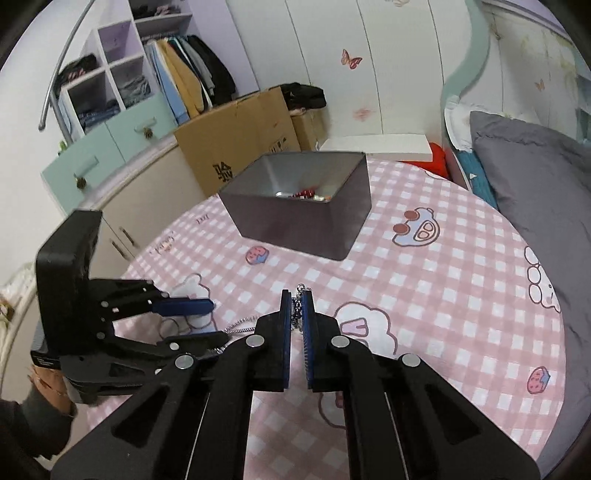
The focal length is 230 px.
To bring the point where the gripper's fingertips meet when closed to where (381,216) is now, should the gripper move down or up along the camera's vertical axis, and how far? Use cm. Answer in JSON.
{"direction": "up", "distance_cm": 6.3}

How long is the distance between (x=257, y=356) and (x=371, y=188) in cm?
25.5

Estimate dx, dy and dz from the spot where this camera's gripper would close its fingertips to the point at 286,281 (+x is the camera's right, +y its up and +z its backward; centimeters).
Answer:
(-0.8, -0.2, -8.0)

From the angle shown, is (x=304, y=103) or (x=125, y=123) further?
(x=304, y=103)

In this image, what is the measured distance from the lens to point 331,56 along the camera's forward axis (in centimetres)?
96.4

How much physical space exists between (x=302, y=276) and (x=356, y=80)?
1295 mm

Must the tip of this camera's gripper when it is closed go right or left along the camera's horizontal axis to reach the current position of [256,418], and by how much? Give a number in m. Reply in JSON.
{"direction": "left", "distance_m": 0.027}

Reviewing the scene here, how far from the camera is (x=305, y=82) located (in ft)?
3.73

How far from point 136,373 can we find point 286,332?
0.392 ft

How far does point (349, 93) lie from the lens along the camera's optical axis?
1105 millimetres

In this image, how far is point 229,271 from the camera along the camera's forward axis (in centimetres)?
24.2

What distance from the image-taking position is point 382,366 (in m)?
0.07

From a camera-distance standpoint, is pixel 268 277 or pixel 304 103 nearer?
pixel 268 277

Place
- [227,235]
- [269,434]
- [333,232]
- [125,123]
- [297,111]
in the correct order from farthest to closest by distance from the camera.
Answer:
[297,111] → [125,123] → [227,235] → [333,232] → [269,434]

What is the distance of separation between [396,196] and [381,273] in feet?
0.38

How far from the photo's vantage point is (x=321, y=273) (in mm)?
205

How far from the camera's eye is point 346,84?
1069mm

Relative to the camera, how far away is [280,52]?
1.03m

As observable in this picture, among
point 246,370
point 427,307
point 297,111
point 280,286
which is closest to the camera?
point 246,370

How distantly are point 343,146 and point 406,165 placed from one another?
3.278 ft

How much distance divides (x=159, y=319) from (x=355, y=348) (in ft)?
0.75

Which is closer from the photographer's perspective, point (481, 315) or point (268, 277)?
point (481, 315)

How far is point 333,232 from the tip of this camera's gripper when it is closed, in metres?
0.08

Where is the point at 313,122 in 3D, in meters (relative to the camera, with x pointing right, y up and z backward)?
(0.105, 0.654, -1.144)

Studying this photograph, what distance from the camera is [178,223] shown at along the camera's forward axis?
365mm

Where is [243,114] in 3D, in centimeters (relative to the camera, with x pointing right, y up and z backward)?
(-18.1, 44.7, -70.7)

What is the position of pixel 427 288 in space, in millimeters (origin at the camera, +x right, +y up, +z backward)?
(108, -39, -160)
